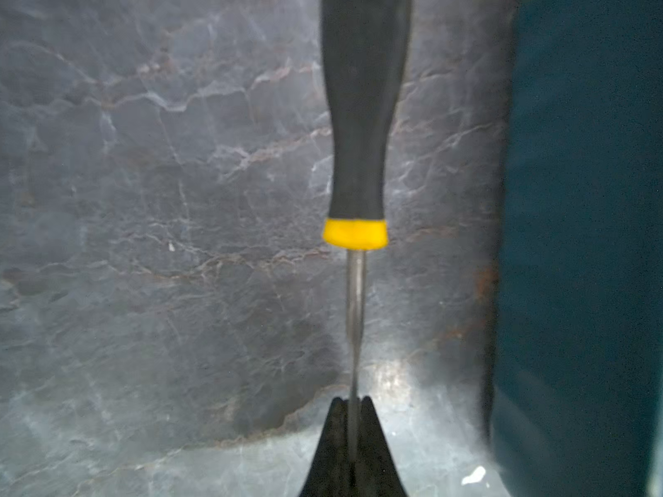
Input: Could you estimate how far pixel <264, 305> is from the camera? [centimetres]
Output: 10.3 cm
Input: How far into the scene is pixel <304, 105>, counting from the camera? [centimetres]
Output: 9.9 cm
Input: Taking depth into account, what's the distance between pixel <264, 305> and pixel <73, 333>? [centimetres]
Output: 6.2 cm
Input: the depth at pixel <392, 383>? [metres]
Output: 0.111 m
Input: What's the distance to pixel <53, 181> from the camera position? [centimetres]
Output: 9.4 cm
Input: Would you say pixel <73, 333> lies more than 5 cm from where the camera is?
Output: yes
